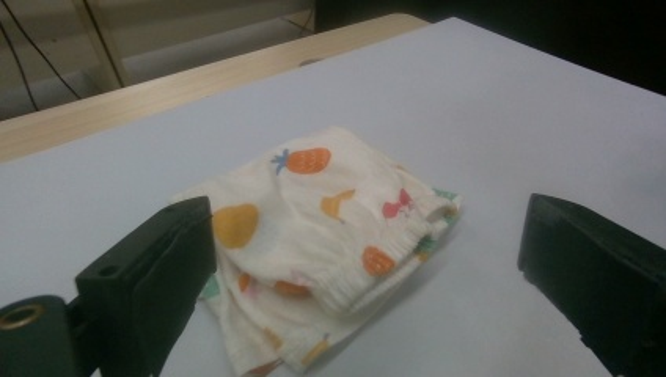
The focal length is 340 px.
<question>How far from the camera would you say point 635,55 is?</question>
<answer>0.56 meters</answer>
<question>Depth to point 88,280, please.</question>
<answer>0.06 meters</answer>
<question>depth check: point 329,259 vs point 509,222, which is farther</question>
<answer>point 509,222</answer>
